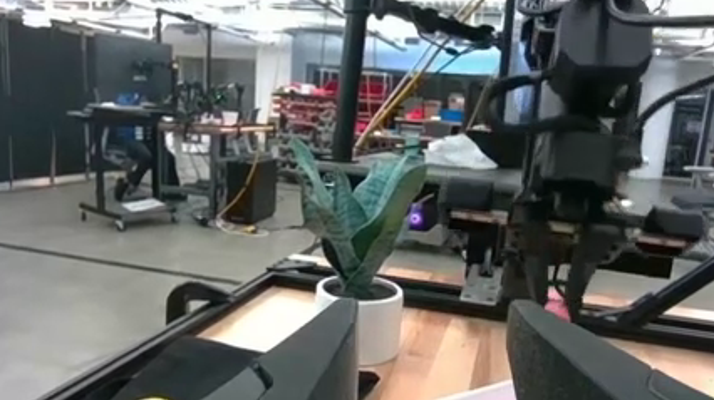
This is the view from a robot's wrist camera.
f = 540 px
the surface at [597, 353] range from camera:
76 mm
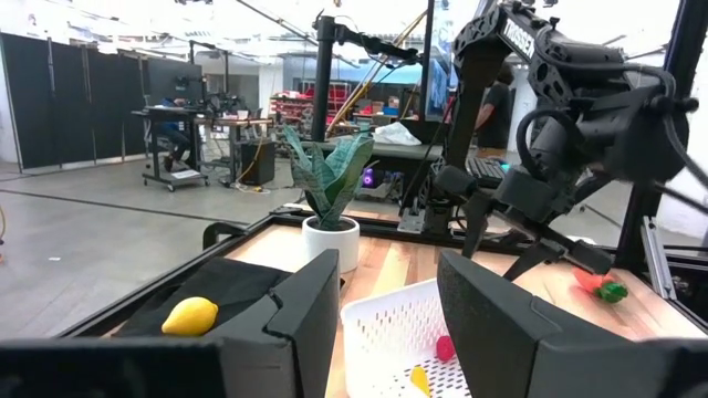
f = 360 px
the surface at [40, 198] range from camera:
3645 mm
